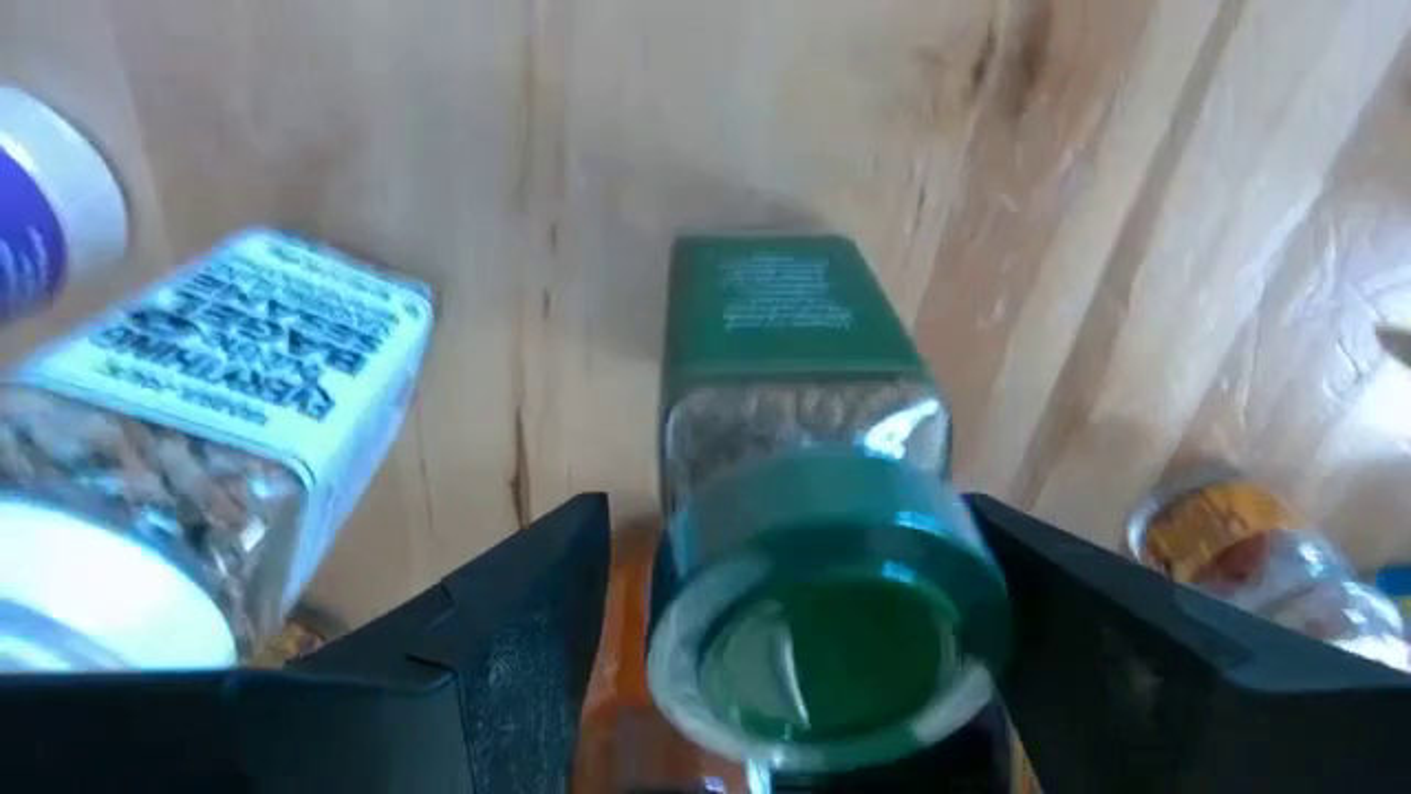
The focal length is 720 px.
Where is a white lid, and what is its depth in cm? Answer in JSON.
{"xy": [51, 151], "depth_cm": 14.1}
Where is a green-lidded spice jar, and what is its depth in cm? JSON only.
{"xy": [830, 603], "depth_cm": 7.6}
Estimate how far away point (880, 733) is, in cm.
8.4
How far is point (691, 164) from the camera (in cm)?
15.9
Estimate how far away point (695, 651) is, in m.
0.078
